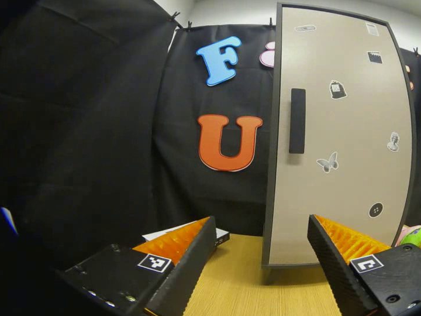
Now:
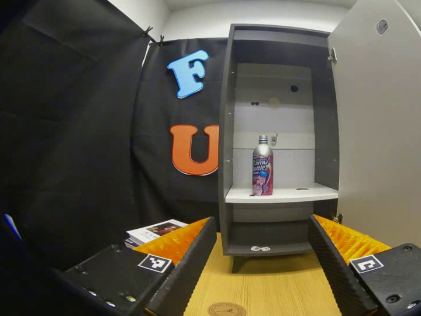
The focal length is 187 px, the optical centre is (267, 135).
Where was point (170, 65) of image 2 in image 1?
[199, 51]
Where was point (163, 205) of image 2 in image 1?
[187, 204]
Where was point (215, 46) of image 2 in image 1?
[248, 32]
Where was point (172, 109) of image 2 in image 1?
[201, 97]
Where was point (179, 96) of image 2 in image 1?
[209, 83]
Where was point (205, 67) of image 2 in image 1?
[238, 54]
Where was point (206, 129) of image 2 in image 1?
[239, 119]
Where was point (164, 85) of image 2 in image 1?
[191, 72]
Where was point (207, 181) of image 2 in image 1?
[239, 179]
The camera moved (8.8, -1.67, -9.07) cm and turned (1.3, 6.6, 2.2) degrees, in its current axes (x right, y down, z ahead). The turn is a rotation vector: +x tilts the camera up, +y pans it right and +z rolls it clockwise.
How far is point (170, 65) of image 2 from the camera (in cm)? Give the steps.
In image 1: (199, 51)
Lens distortion: too large to triangulate
Depth by eye: about 97.9 cm
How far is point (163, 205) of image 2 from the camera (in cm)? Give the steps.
In image 1: (187, 204)
Lens distortion: too large to triangulate
Depth by eye: about 81.0 cm
